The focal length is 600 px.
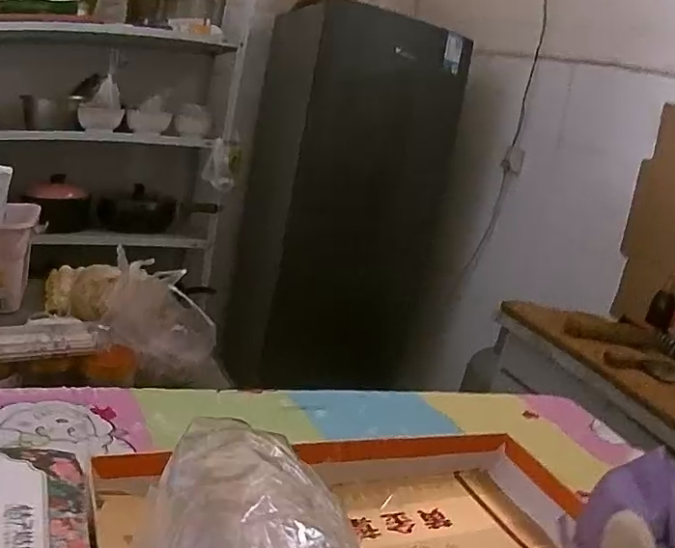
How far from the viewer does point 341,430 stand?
0.446 metres

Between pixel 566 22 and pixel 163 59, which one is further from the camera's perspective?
pixel 163 59

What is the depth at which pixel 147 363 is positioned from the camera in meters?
0.996

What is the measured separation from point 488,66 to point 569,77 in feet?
1.333

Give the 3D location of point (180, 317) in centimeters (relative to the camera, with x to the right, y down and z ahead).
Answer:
(-28.8, 7.7, 106.4)

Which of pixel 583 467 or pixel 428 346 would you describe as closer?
pixel 583 467

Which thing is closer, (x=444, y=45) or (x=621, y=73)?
(x=621, y=73)

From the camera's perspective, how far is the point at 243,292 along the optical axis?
2177 mm

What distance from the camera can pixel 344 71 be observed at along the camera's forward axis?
1822mm

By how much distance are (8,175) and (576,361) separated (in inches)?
47.23

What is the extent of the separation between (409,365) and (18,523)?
7.448ft

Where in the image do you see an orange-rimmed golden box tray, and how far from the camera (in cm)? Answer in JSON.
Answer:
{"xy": [449, 450], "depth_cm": 39.8}

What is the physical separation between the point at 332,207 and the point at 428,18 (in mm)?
1173

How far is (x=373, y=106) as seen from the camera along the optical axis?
1.887m

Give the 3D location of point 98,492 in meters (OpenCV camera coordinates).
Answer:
(-0.128, 0.115, 0.284)

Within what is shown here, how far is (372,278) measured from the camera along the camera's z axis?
82.17 inches

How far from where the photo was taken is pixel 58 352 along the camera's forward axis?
873 millimetres

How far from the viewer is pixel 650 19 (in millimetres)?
1534
